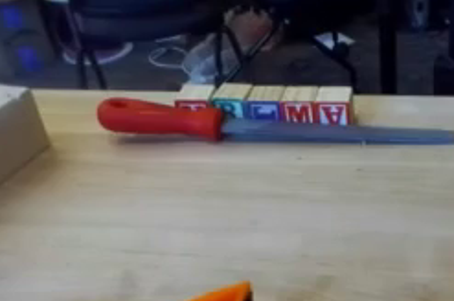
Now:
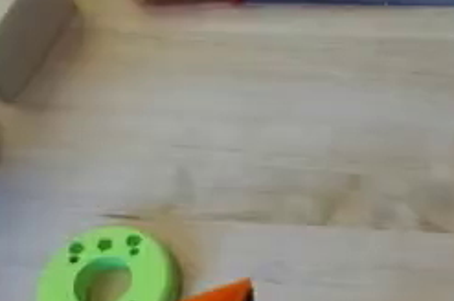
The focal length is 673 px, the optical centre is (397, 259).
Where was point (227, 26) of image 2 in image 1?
[200, 158]
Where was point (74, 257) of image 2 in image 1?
out of view
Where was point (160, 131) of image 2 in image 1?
[112, 239]
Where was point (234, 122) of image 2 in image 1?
[195, 231]
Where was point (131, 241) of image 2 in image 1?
out of view
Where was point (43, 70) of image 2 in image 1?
out of view
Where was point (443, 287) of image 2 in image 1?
out of view
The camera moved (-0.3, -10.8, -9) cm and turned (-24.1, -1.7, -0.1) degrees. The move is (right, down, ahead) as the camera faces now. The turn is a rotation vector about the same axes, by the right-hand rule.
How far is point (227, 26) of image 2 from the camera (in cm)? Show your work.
In image 1: (200, 158)
Lens distortion: small
Corrected for the turn = (200, 158) rotated by (24.1, 1.7, 0.1) degrees = (190, -170)
Parallax in y = -170 - 26 = -196 px
Pixels from centre = -170 - 259 = -429 px
Depth = (focal length · move down - pixels from centre · move ahead) / parallax = (673 · (-10.8) - (-429) · (-9)) / (-196) = (-7268.4 - 3861) / (-196) = -11129.4 / (-196) = 56.8 cm
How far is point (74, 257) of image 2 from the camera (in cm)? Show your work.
In image 1: out of view, so can't triangulate
Depth ≈ 45.5 cm
